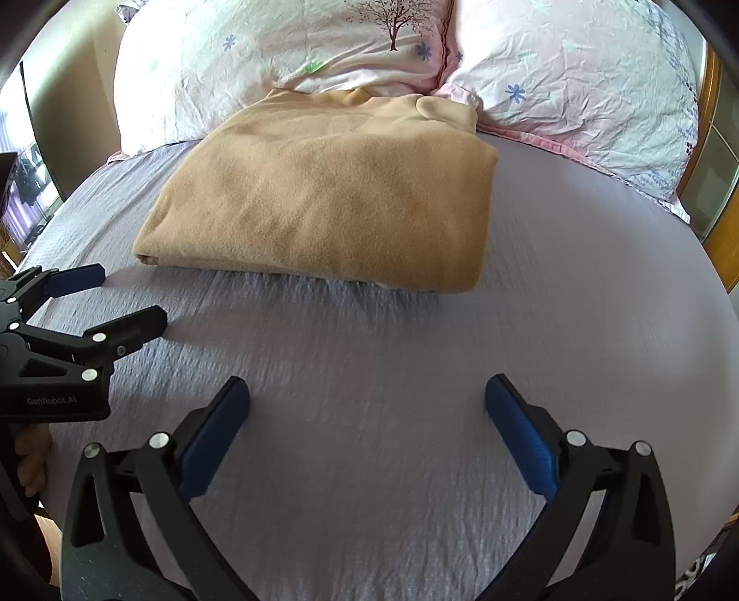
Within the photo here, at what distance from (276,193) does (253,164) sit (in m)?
0.03

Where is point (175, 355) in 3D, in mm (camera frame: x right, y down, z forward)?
(-98, 27, 121)

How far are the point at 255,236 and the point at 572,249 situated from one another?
213 mm

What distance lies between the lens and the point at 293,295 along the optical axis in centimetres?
14.6

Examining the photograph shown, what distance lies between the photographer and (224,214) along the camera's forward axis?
0.432ft

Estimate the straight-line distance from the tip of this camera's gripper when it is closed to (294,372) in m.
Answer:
0.04

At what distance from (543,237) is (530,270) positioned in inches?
1.73

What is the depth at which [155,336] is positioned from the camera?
123 mm

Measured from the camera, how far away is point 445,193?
0.11m

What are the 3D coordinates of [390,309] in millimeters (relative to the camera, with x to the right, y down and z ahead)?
(11, 3, 140)

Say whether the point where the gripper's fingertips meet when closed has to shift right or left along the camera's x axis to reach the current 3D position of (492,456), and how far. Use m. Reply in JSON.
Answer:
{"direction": "right", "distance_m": 0.050}

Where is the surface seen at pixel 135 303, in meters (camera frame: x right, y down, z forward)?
(-0.151, 0.000, 0.142)

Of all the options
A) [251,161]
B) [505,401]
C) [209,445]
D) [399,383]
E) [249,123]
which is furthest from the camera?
[249,123]

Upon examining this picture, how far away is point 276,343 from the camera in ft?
0.42

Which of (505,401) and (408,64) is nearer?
(505,401)

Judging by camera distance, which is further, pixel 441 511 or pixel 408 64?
pixel 408 64

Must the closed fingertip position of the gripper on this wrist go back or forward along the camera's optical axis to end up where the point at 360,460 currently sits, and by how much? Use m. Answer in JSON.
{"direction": "back", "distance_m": 0.031}

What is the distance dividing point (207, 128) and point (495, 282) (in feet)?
1.29

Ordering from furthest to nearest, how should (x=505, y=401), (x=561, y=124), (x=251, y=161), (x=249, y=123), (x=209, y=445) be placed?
(x=561, y=124) → (x=249, y=123) → (x=251, y=161) → (x=505, y=401) → (x=209, y=445)

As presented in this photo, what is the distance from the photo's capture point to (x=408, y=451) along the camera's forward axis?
0.10m

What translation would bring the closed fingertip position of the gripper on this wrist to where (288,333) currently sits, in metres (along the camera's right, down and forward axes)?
(-0.038, -0.022, 0.002)

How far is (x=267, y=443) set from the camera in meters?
0.10

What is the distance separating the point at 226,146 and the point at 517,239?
207 mm

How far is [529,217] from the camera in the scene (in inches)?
7.57

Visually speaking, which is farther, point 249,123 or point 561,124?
point 561,124

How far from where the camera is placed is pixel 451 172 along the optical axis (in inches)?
4.35

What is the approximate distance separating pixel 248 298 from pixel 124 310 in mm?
96
